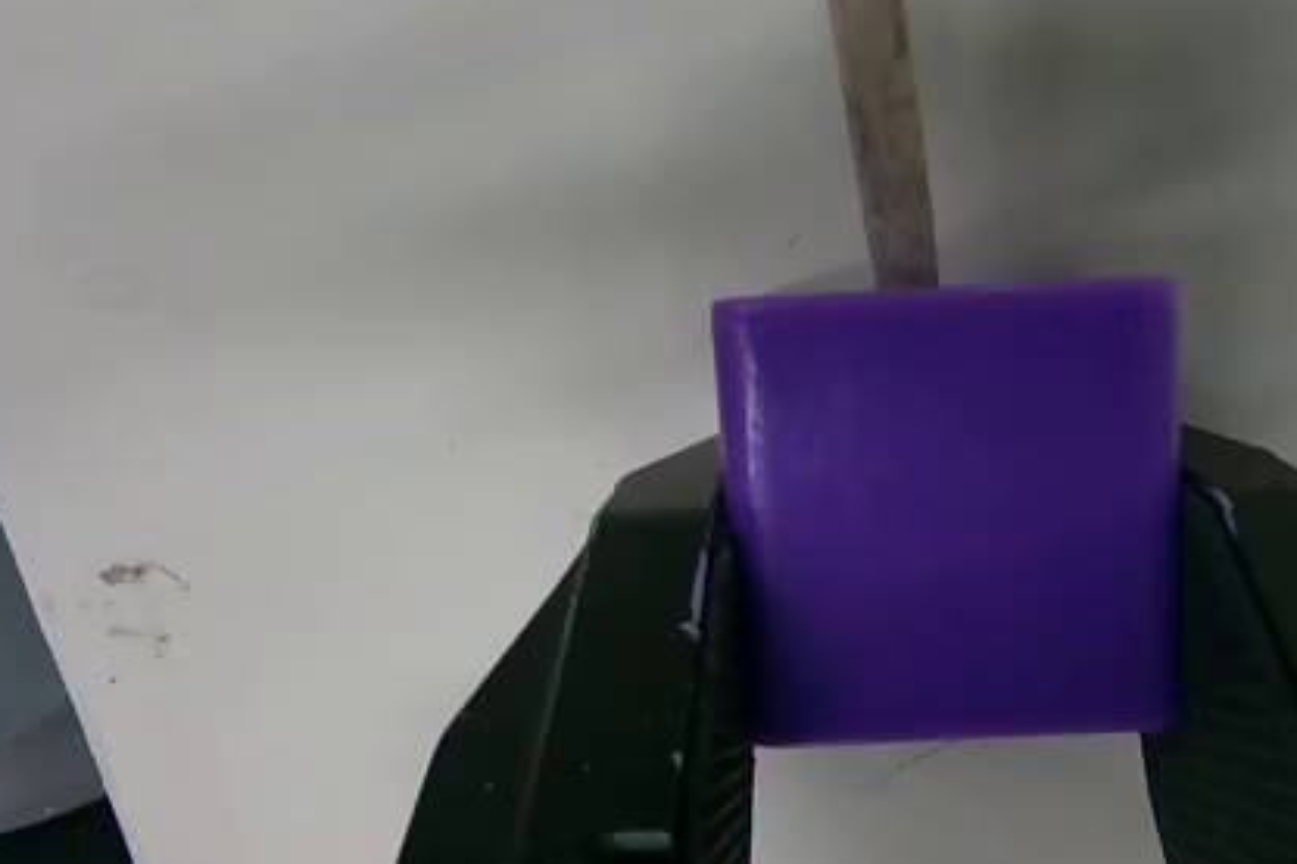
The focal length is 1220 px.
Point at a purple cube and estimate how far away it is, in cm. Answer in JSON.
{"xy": [946, 506], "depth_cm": 7.5}
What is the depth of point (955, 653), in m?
0.08
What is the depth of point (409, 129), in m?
0.10
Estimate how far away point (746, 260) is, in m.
0.10
